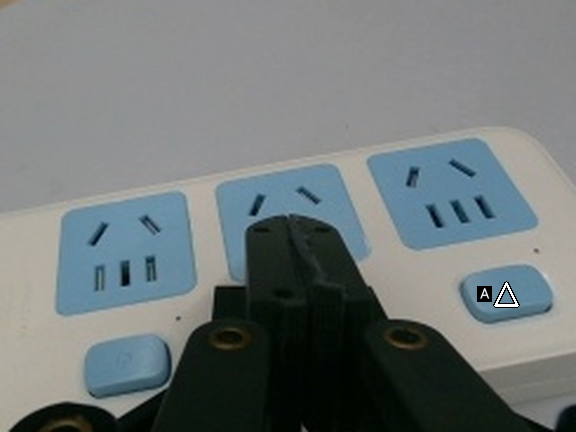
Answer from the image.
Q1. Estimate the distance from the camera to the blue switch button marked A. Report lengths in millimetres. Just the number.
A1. 111

